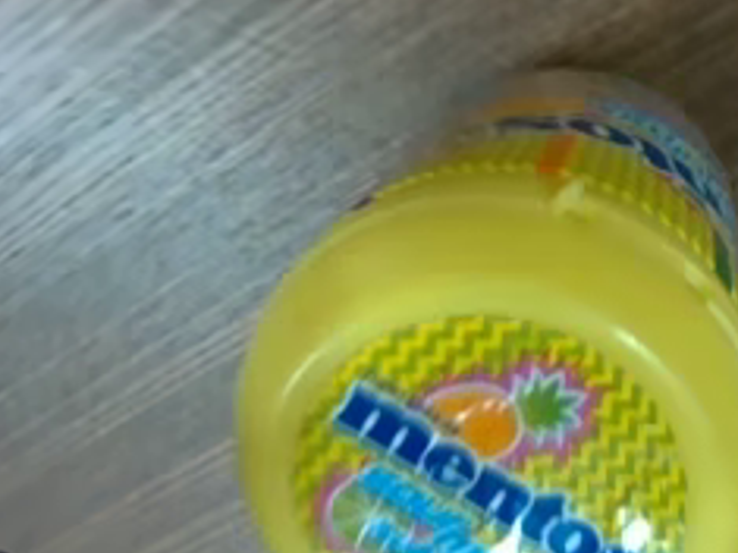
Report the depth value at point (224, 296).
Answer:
8.2 inches.
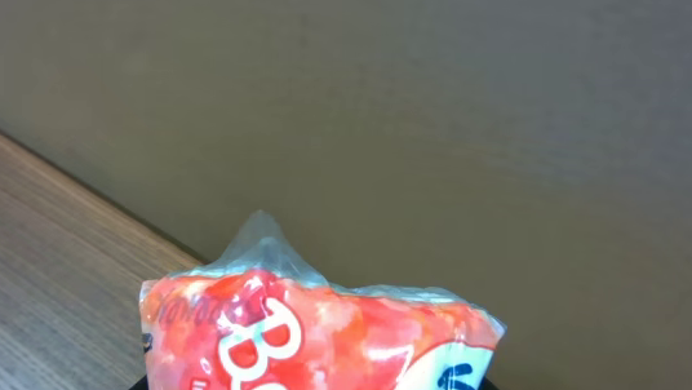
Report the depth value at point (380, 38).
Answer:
6.5 inches.
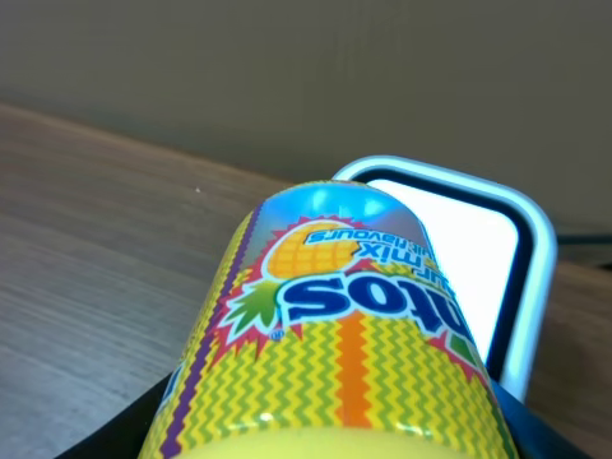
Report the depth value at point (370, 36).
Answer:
8.6 inches.
